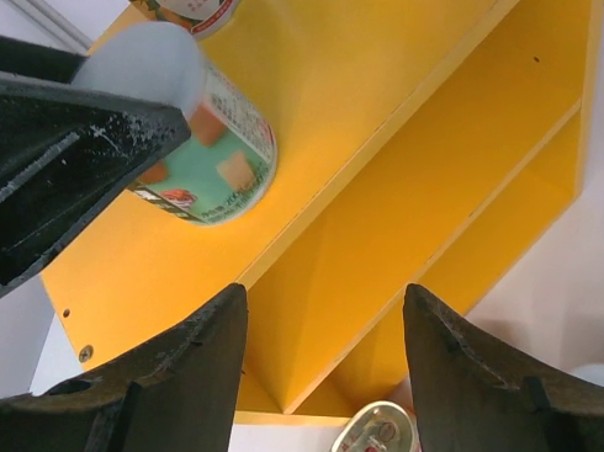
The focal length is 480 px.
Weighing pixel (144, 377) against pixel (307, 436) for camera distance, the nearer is pixel (144, 377).
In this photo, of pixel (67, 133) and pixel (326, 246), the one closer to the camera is pixel (67, 133).
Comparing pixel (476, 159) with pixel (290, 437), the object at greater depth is pixel (290, 437).
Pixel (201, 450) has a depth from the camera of 9.5 cm.
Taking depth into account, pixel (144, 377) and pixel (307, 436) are 50.3 cm apart.
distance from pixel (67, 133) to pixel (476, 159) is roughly 29.1 cm
